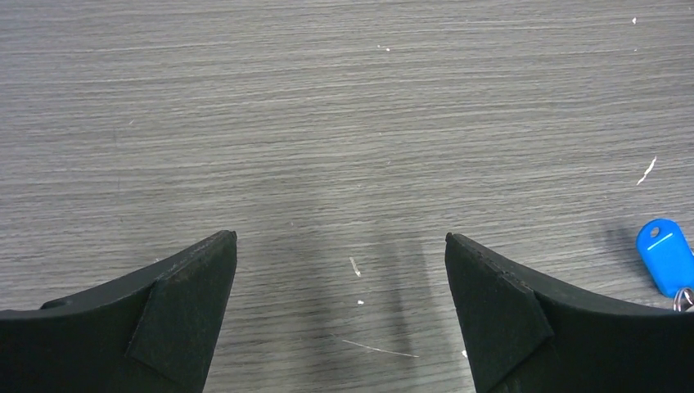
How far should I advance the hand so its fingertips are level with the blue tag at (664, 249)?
1.1 centimeters
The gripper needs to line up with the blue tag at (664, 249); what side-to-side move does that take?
right: 16.1 centimeters
